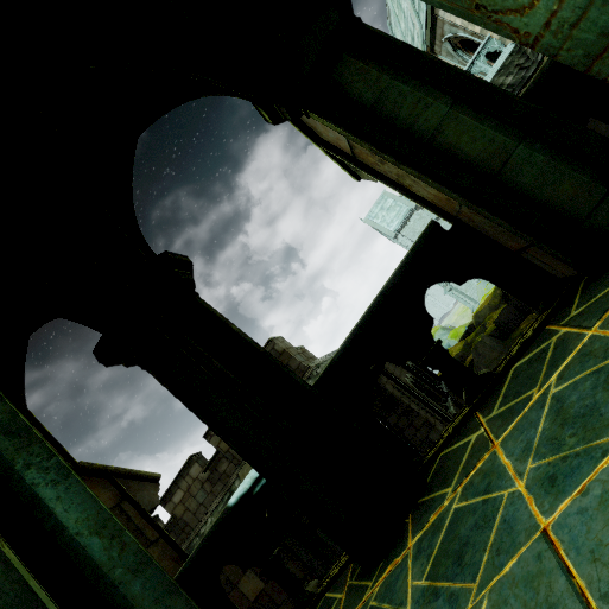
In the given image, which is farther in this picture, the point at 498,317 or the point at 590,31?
the point at 498,317

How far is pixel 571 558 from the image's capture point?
138 centimetres

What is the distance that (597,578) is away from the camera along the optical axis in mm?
1234

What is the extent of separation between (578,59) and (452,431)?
3.21 metres

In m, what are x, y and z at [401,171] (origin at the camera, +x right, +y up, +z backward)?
(0.93, 1.27, -3.68)

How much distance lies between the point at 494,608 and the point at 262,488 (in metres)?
3.01

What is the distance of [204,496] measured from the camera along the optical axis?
601 inches

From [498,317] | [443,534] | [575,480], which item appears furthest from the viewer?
[498,317]

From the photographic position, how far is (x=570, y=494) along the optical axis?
5.29 ft

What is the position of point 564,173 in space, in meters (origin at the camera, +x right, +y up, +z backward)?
(1.97, 0.99, -2.95)

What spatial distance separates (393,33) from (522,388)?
103ft

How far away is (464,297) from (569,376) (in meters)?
53.4

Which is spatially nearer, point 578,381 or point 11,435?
point 11,435

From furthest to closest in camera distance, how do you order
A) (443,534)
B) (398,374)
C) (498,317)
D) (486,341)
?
(498,317) → (486,341) → (398,374) → (443,534)

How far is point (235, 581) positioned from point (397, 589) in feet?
45.6

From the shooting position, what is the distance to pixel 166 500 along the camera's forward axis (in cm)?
1576

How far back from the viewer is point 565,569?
1366 millimetres

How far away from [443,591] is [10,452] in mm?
2090

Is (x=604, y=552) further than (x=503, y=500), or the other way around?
(x=503, y=500)

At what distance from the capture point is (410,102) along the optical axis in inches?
129

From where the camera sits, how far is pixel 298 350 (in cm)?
1546

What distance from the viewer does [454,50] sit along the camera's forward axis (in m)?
18.5

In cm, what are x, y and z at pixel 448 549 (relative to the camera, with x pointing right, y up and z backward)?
(83, -142, -222)
